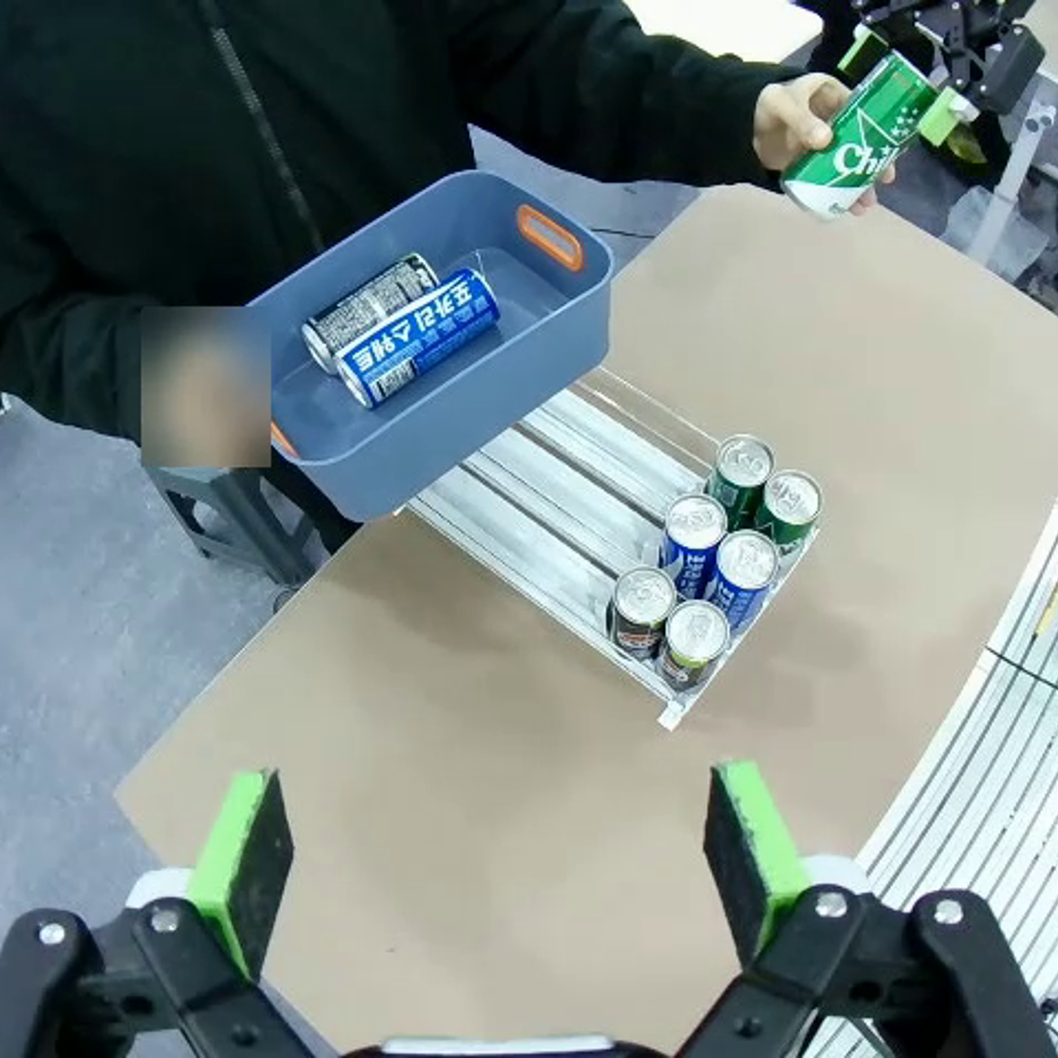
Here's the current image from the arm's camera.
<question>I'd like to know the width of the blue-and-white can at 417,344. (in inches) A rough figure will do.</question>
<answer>approx. 2 inches</answer>
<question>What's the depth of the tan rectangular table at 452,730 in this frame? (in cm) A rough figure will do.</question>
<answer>approx. 74 centimetres</answer>
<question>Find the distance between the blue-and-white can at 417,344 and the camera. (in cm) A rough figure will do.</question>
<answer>approx. 60 centimetres</answer>
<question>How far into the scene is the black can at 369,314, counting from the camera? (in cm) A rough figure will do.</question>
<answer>approx. 61 centimetres</answer>
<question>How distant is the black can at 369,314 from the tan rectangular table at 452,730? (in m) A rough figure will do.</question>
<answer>approx. 0.39 metres</answer>
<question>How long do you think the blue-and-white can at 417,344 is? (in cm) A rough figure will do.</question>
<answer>approx. 13 centimetres</answer>
